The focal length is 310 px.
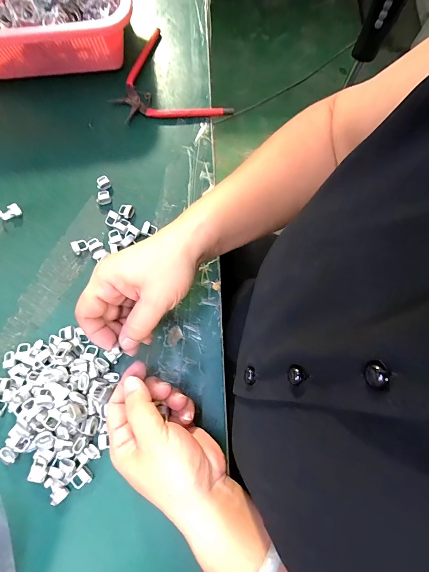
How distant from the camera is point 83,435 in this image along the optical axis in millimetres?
271

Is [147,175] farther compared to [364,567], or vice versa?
[147,175]

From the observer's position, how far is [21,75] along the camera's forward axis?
1.251 feet

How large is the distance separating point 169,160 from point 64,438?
0.316 meters

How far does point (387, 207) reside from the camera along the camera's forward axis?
0.168 m

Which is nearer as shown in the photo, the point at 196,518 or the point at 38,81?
the point at 196,518

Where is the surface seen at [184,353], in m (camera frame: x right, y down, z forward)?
(-0.031, 0.069, 0.306)

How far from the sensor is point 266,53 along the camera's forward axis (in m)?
1.438

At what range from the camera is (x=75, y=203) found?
1.157ft

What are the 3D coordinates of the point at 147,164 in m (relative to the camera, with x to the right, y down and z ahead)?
(-0.081, -0.144, 0.365)

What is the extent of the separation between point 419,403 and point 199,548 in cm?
17.8

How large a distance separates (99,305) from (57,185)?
20.8cm

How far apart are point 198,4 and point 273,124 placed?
1091mm

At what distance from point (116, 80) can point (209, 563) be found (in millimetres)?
501

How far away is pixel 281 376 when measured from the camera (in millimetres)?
183

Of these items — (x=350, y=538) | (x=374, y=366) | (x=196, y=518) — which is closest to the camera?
(x=374, y=366)

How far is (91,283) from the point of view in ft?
0.760

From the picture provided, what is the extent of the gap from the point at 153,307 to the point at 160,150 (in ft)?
0.744

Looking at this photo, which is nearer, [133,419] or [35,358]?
[133,419]

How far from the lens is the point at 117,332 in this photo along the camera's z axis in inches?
10.27

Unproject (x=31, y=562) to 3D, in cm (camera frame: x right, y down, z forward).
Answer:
(-15.9, 24.0, 25.5)

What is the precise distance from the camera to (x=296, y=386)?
0.173 meters

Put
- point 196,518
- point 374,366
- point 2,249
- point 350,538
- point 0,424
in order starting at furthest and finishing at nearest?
1. point 2,249
2. point 0,424
3. point 196,518
4. point 350,538
5. point 374,366
